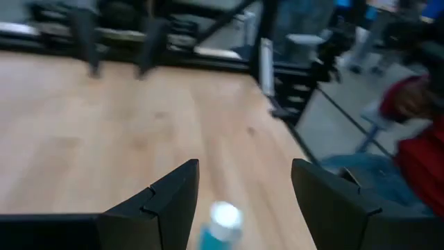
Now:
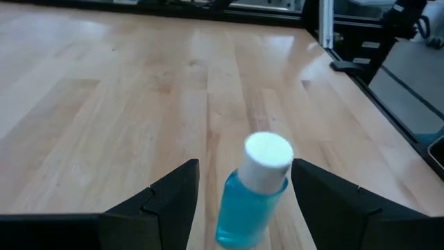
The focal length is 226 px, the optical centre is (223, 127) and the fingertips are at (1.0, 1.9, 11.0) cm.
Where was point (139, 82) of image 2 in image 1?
[116, 138]
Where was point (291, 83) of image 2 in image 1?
[240, 131]
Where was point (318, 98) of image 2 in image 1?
[260, 144]
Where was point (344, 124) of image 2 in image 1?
[278, 166]
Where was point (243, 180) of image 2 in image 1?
[214, 235]
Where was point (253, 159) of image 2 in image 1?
[218, 223]
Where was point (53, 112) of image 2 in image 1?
[45, 173]
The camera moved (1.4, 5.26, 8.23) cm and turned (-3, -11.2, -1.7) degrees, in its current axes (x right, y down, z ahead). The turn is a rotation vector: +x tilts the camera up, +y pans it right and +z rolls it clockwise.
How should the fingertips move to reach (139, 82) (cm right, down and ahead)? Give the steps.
Match in image 1: (116, 138)
Lens distortion: small
Corrected for the turn = (116, 138) rotated by (3, 11.2, 1.7) degrees = (166, 123)
Shift in y = 123 - 82 = 41 px
Pixels from centre = 123 - 127 = -4 px
Depth = (focal length * move down - pixels from centre * move ahead) / shift = (226 * 5.26 - (-4) * 8.23) / 41 = (1188.76 - (-32.92)) / 41 = 1221.68 / 41 = 29.8 cm
Right of the camera = (x - centre x) * depth / focal length = (139 - 223) * 29.8 / 226 = -11.1 cm
Down from the camera = (y - centre y) * depth / focal length = (82 - 127) * 29.8 / 226 = -5.9 cm
From the fingertips = (right, down, depth) - fingertips = (-11.1, -5.9, 29.8) - (1.0, 1.9, 11.0) = (-12.1, -7.8, 18.8) cm
Between the fingers? no
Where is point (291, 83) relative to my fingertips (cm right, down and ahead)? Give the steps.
Match in image 1: (240, 131)
Lens distortion: small
Corrected for the turn = (240, 131) rotated by (3, 11.2, 1.7) degrees = (286, 120)
Shift in y = 120 - 83 = 37 px
Pixels from centre = 120 - 127 = -7 px
Depth = (focal length * move down - pixels from centre * move ahead) / shift = (226 * 5.26 - (-7) * 8.23) / 37 = (1188.76 - (-57.61)) / 37 = 1246.37 / 37 = 33.7 cm
Right of the camera = (x - centre x) * depth / focal length = (291 - 223) * 33.7 / 226 = 10.1 cm
Down from the camera = (y - centre y) * depth / focal length = (83 - 127) * 33.7 / 226 = -6.6 cm
From the fingertips = (right, down, depth) - fingertips = (10.1, -6.6, 33.7) - (1.0, 1.9, 11.0) = (9.1, -8.5, 22.7) cm
Between the fingers? no
